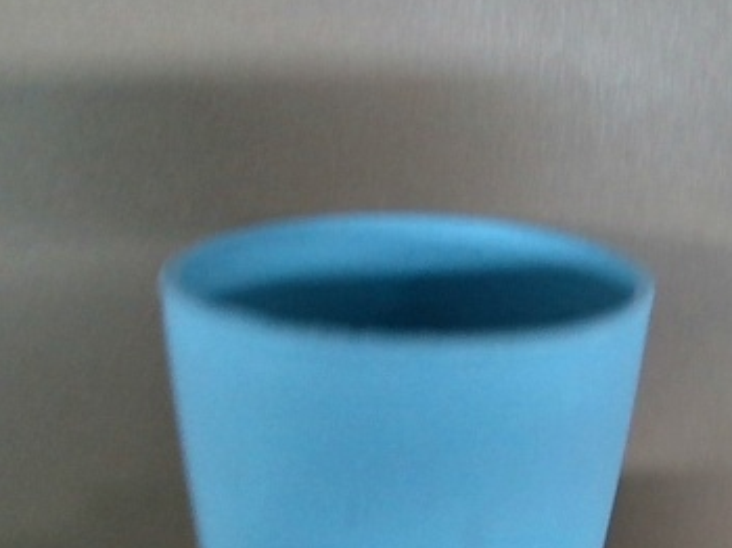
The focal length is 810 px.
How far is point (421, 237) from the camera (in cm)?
14.9
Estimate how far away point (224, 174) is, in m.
0.156
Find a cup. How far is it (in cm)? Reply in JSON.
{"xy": [406, 387], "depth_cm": 9.9}
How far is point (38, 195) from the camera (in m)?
0.155
